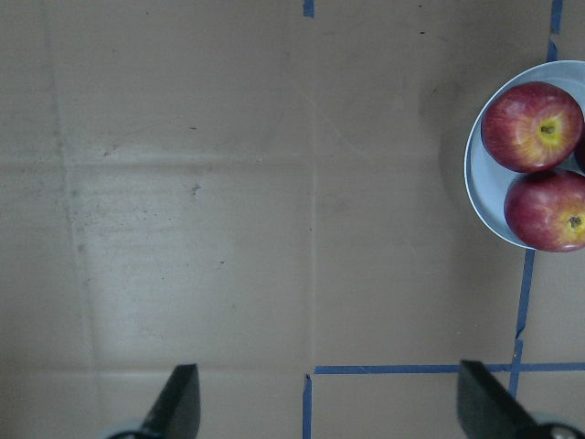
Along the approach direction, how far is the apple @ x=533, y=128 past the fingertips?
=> Looks like 20.9 cm.
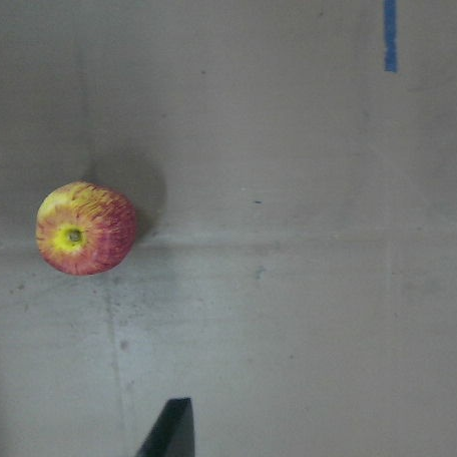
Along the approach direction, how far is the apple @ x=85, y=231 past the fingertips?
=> Looks like 17.6 cm.
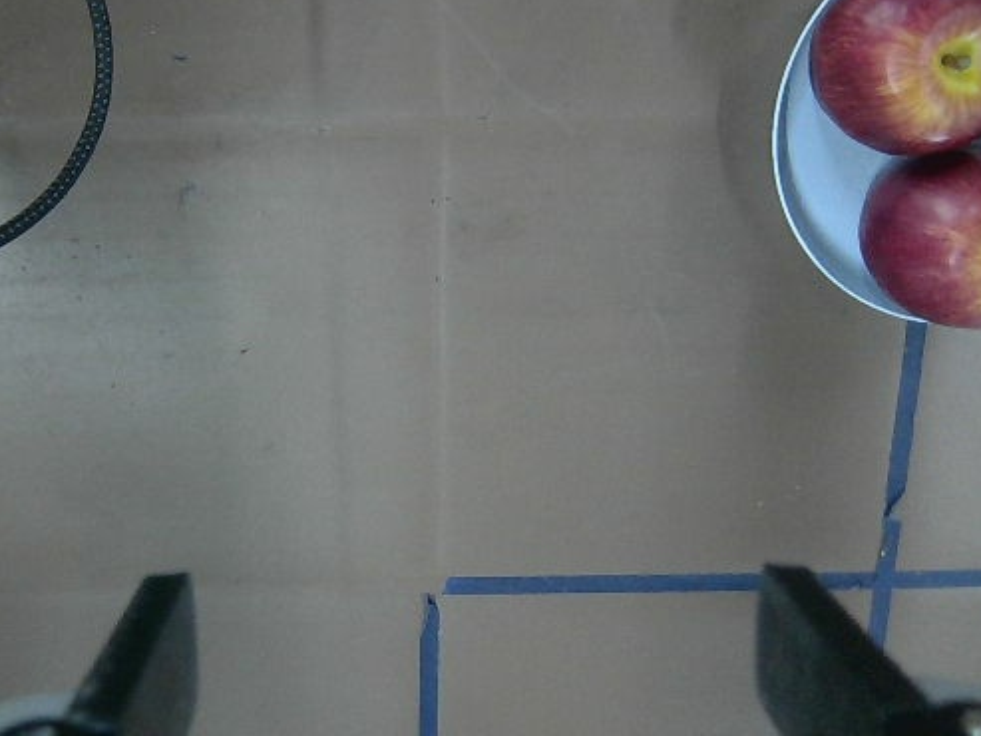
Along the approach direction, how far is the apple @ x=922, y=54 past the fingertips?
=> Looks like 20.7 cm.
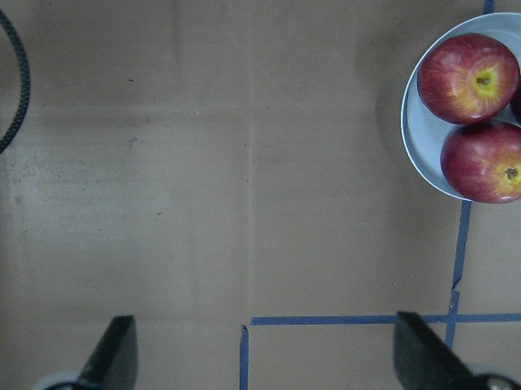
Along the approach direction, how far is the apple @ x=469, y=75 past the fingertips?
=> Looks like 20.8 cm.
